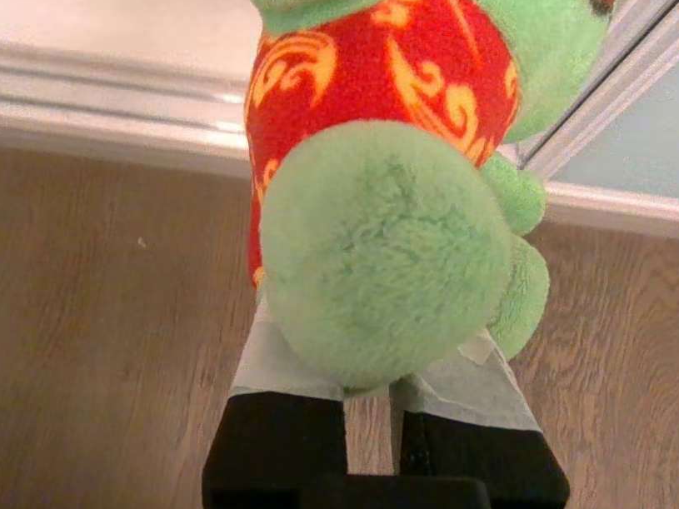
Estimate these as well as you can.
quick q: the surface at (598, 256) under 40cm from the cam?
nope
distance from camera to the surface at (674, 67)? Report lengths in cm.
45.5cm
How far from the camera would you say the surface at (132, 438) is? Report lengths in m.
0.634m
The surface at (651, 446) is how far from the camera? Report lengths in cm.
70.3cm
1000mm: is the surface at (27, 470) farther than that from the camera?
nope
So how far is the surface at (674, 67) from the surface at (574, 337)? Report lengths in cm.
38.3cm
